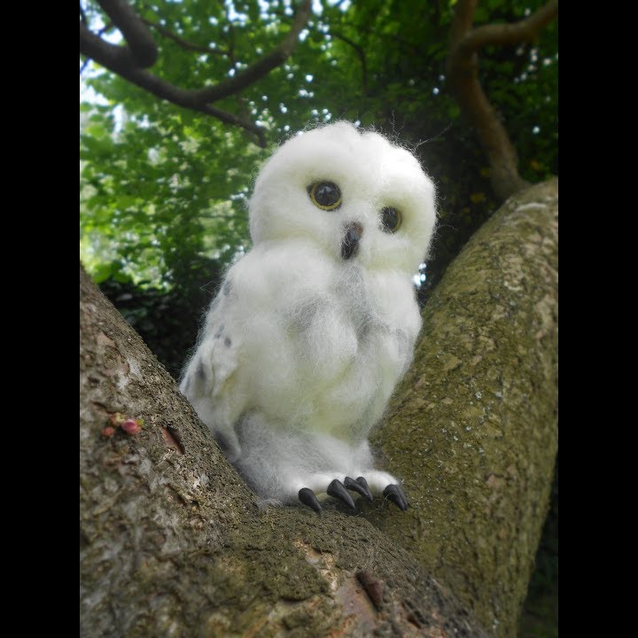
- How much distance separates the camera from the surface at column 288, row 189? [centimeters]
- ~37.9 centimeters
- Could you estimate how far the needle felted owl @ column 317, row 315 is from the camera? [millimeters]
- ~370 millimeters
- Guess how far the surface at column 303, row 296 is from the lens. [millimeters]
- ~367 millimeters
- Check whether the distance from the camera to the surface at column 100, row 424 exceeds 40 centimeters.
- no
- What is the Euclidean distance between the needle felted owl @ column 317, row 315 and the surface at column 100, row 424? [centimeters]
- ~13.2 centimeters
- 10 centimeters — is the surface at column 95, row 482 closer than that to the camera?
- no
